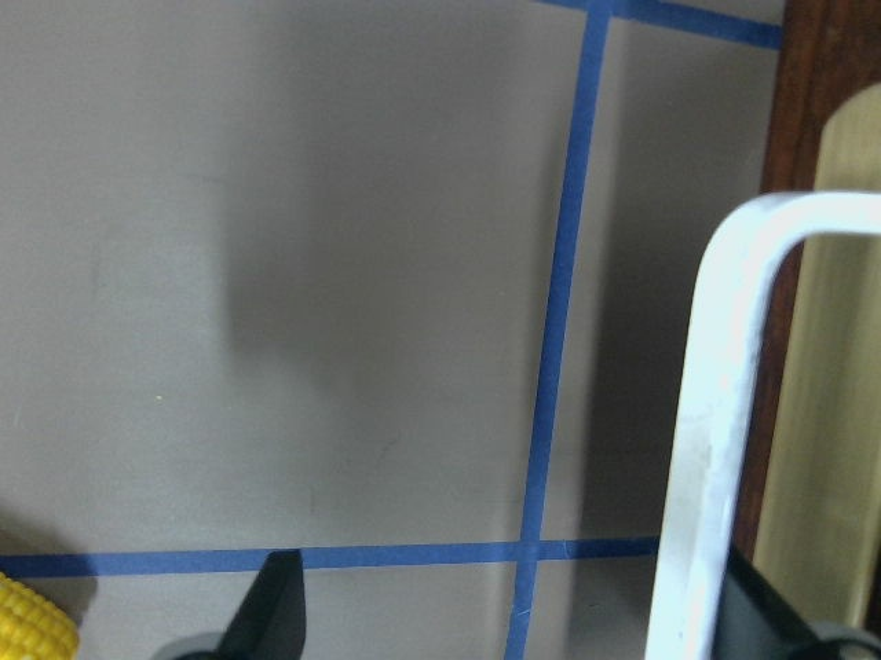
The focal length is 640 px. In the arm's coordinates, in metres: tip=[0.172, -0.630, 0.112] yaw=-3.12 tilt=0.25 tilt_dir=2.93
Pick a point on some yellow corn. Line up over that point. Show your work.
Yellow corn: pixel (37, 631)
Going straight down, the gripper lands at: (407, 422)
Error right in the image ≈ -0.141 m
Error up in the image ≈ -0.056 m
Image right, in the arm's axes = (cos(yaw), sin(yaw)) = (cos(-3.12), sin(-3.12)) = (-1.000, -0.022)
Image up, in the arm's axes = (-sin(yaw), cos(yaw)) = (0.022, -1.000)
Move = error right * image right + error up * image up = -0.141 * (-1.000, -0.022) + (-0.056) * (0.022, -1.000) = (0.140, 0.059) m
Target = tip + move = (0.172, -0.630) + (0.140, 0.059) = (0.312, -0.571) m
Distance to move = sqrt(0.140^2 + 0.059^2) = 0.152 m
Already lined up (within 0.02 m)? 0.152 >= 0.02, so no
